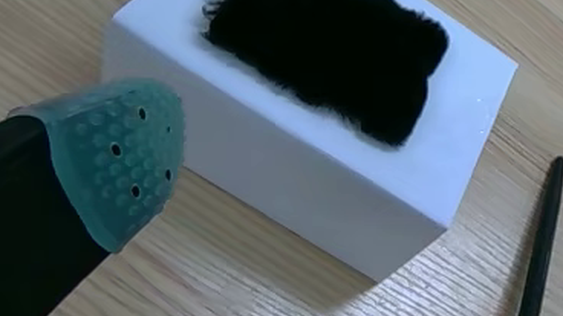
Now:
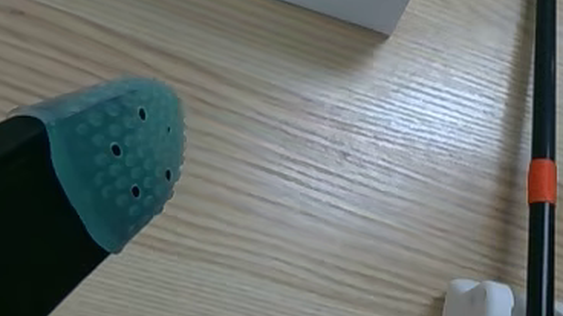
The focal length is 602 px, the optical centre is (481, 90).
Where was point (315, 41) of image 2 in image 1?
[306, 277]
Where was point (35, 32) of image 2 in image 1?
hidden
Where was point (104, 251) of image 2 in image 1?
on the gripper
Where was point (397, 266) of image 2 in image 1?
out of view
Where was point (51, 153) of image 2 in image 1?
on the gripper
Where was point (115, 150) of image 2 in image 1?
on the gripper
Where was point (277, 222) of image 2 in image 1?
out of view
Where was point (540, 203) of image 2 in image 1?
out of view
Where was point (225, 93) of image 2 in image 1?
out of view
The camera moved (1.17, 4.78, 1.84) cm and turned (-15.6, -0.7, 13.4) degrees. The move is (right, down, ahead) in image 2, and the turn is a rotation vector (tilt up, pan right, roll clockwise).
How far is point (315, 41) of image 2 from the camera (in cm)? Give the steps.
Match in image 1: (306, 277)
Lens distortion: small
With the camera's turn undone = (306, 277) rotated by (15.6, 0.7, -13.4) degrees = (350, 141)
Parallax in y = 141 − 41 = 100 px
Pixels from centre = 141 − 90 = 51 px
Depth = (focal length × move down − pixels from centre × move ahead) / parallax = (602 × 4.78 − 51 × 1.84) / 100 = (2877.56 − 93.84) / 100 = 2783.72 / 100 = 27.8 cm
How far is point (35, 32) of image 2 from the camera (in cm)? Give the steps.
Match in image 1: hidden, so can't triangulate
Estimated depth ≈ 23.2 cm
